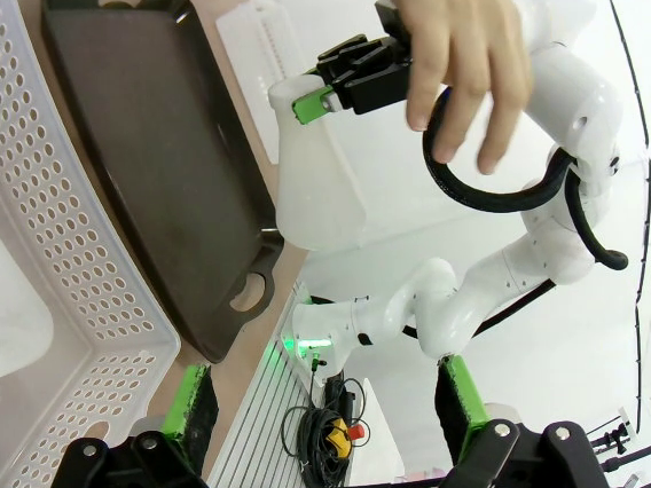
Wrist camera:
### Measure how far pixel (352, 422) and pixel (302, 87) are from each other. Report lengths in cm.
105.9 centimetres

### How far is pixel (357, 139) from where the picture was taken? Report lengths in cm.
153.0 centimetres

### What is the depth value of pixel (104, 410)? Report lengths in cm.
21.5 centimetres

